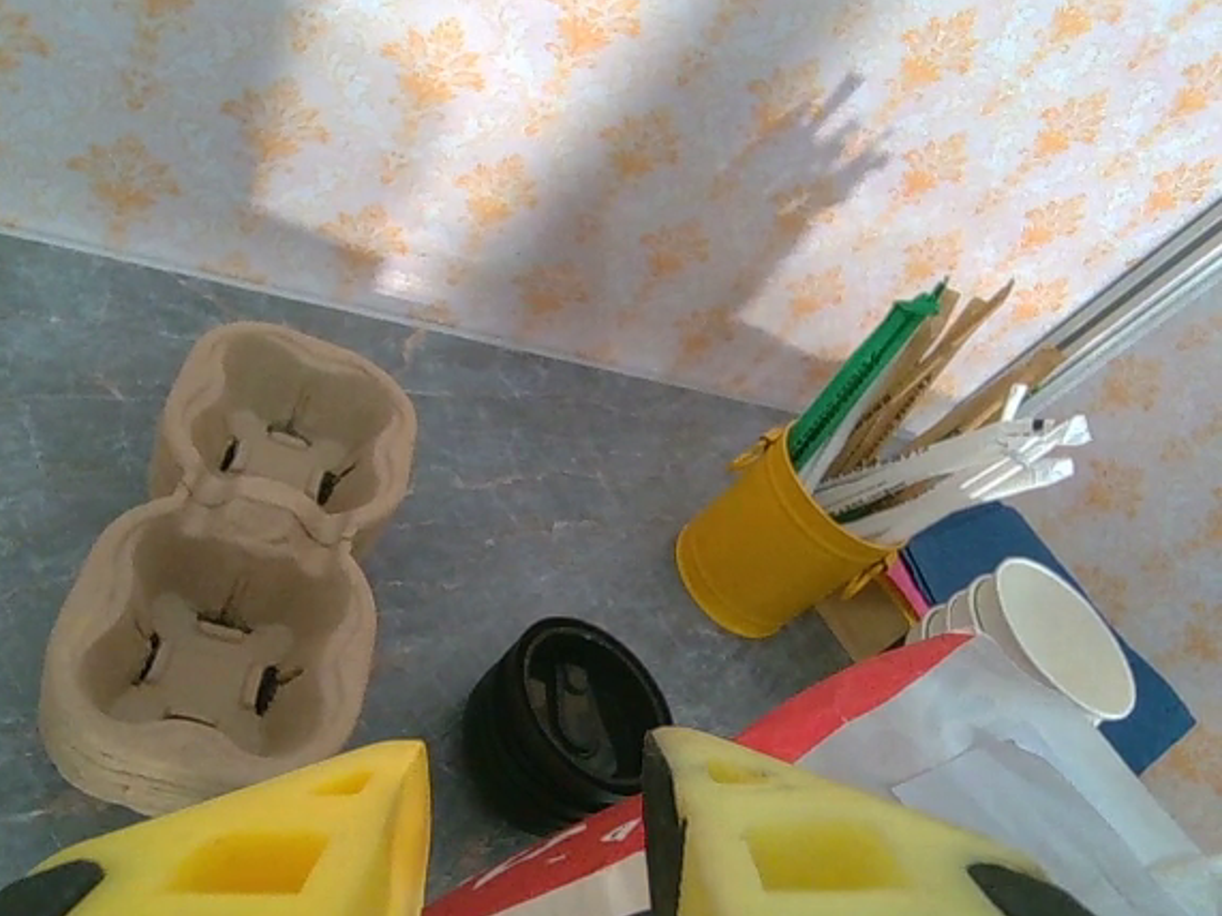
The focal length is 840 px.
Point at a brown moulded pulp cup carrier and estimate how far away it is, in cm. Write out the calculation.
Pixel: (227, 570)
Edges: (103, 531), (375, 629)
Size in the image = √((375 − 103)² + (629 − 531)²) = 289 px
Physical size ≈ 10.5 cm
Distance from the camera = focal length × physical size / size in the image = 840 × 10.5 / 289 = 30.5 cm
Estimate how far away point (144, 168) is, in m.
0.481
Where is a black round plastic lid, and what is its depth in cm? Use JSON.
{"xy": [563, 720], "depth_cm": 38.4}
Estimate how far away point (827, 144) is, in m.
0.560
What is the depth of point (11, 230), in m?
0.484
